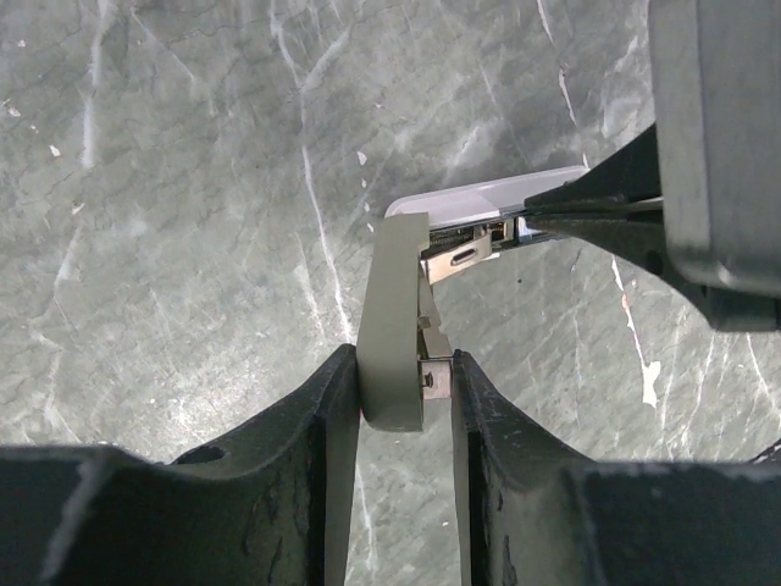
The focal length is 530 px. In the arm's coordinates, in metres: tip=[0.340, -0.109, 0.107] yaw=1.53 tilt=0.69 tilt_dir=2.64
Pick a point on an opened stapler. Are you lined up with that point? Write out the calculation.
Opened stapler: pixel (393, 293)
Going straight down, the gripper lands at: (409, 358)
Gap right in the picture ~ 0.000 m
Gap up in the picture ~ 0.015 m
Picture right, in the arm's axes = (cos(yaw), sin(yaw)) = (cos(1.53), sin(1.53)) = (0.041, 0.999)
Picture up, in the arm's axes = (-sin(yaw), cos(yaw)) = (-0.999, 0.041)
Move = gap right * picture right + gap up * picture up = 0.000 * (0.041, 0.999) + 0.015 * (-0.999, 0.041) = (-0.015, 0.001) m
Goal = tip + move = (0.340, -0.109) + (-0.015, 0.001) = (0.325, -0.108) m
Length of the move = sqrt((-0.015)**2 + 0.001**2) = 0.015 m
Lined up (within 0.02 m)? 0.015 < 0.02, so yes
